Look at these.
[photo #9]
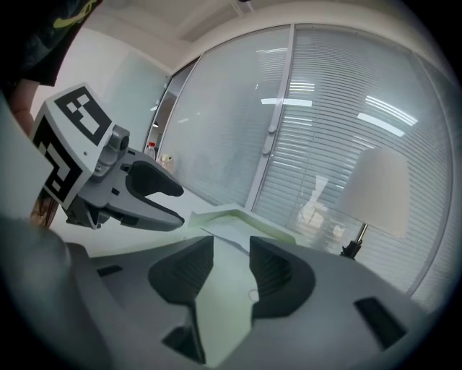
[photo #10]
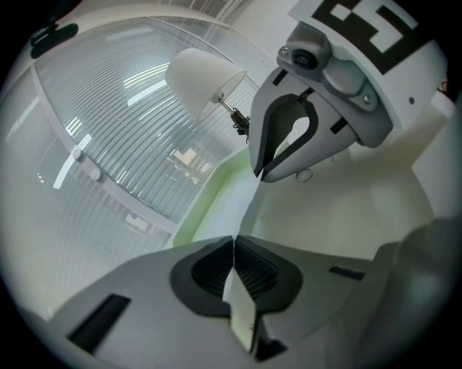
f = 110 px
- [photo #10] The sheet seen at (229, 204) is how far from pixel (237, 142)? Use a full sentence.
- distance from pixel (237, 142) to the sheet seen at (229, 204) is roughly 13.0 inches
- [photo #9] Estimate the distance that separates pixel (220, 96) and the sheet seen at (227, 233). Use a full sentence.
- The 3D distance between pixel (220, 96) and the sheet seen at (227, 233) comes to 29.8 inches.
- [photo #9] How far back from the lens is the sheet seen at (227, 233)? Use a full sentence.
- Measured from the camera, the sheet seen at (227, 233) is 11.7 inches away.
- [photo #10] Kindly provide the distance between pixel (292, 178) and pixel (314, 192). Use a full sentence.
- The Euclidean distance from pixel (292, 178) to pixel (314, 192) measures 1.8 inches.
